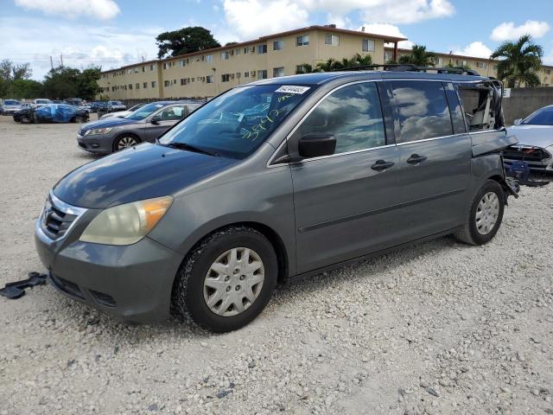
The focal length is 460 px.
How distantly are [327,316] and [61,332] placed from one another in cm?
189

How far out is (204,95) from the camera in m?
56.2

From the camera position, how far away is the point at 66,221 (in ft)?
9.64

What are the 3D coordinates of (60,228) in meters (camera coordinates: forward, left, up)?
(2.98, 1.42, -0.14)

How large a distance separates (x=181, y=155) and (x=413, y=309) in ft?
7.02

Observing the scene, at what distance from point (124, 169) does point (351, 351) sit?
78.6 inches

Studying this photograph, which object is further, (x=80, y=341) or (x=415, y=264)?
(x=415, y=264)

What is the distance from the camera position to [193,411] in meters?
2.43

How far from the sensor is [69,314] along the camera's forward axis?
11.1ft

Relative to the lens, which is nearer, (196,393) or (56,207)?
(196,393)

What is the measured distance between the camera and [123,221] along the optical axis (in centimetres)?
276

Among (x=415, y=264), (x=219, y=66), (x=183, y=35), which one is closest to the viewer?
(x=415, y=264)

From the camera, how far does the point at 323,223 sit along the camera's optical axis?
11.3 feet

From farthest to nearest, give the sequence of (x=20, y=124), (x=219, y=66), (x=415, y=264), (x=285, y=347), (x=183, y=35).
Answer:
(x=183, y=35)
(x=219, y=66)
(x=20, y=124)
(x=415, y=264)
(x=285, y=347)

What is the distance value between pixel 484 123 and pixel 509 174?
12.8 feet

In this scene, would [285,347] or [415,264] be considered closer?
[285,347]

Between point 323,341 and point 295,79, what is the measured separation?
7.13 ft

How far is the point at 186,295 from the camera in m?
2.88

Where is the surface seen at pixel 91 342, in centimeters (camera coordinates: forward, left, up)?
(303, 123, -90)

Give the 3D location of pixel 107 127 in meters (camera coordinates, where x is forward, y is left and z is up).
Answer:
(11.68, 4.33, 2.05)

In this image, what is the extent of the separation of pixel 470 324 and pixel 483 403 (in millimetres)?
888

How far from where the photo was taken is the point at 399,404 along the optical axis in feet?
8.20

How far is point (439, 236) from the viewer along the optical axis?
4.48m
